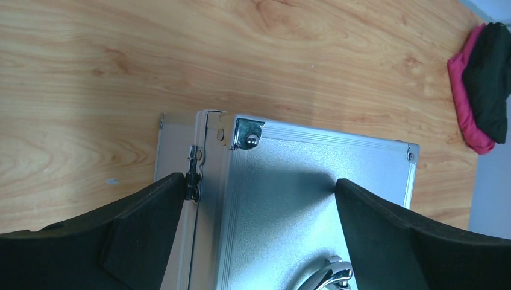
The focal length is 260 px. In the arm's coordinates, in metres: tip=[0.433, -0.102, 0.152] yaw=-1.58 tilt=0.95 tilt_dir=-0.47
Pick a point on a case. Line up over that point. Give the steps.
Case: at (260, 237)
Where the gripper would land: (258, 180)
Error right in the picture: about -0.009 m
Error up in the picture: about -0.025 m
Picture right, in the arm's axes = (cos(yaw), sin(yaw)) = (cos(-1.58), sin(-1.58)) = (-0.009, -1.000)
Picture up, in the arm's axes = (-sin(yaw), cos(yaw)) = (1.000, -0.009)
Move = error right * picture right + error up * picture up = -0.009 * (-0.009, -1.000) + (-0.025) * (1.000, -0.009) = (-0.025, 0.009) m
Goal = tip + move = (0.433, -0.102) + (-0.025, 0.009) = (0.408, -0.093) m
Length of the move = sqrt((-0.025)^2 + 0.009^2) = 0.027 m
Lined up to begin with (within 0.02 m)? 0.027 >= 0.02, so no
